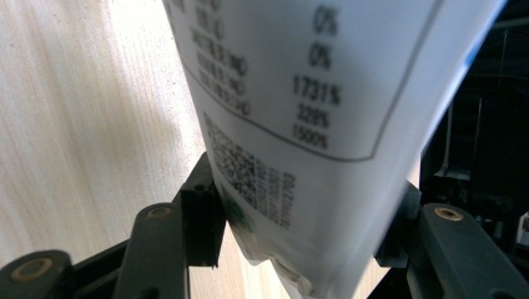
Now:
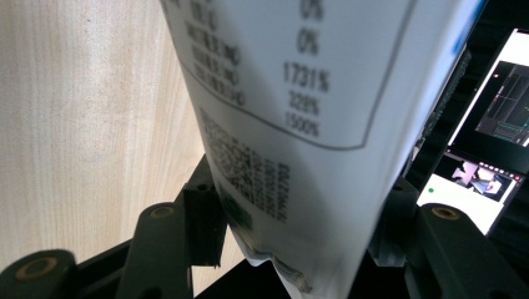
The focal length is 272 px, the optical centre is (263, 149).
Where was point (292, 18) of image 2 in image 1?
moved
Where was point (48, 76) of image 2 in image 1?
[153, 141]
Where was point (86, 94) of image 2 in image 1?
[185, 149]
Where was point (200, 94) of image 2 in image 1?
on the gripper
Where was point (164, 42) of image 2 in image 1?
hidden
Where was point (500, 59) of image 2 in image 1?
out of view
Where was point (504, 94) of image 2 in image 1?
out of view
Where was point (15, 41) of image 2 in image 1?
[127, 119]
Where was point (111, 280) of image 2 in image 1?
on the gripper
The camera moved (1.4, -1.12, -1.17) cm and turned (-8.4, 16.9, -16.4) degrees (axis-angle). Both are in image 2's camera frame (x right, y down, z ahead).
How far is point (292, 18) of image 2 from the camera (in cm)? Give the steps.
In image 1: it moved, so can't triangulate
Depth by eye: about 3.7 cm
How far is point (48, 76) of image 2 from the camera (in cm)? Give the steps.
In image 1: (153, 141)
Lens distortion: small
Without the rotation = (153, 141) rotated by (8.4, -16.9, 16.4) degrees = (55, 44)
Disparity in y = 44 - 76 = -32 px
Pixels from centre = 44 - 149 = -105 px
Depth = (focal length * move down - pixels from centre * move ahead) / disparity = (272 * (-1.12) - (-105) * (-1.17)) / (-32) = (-304.64 - 122.85) / (-32) = -427.49 / (-32) = 13.4 cm
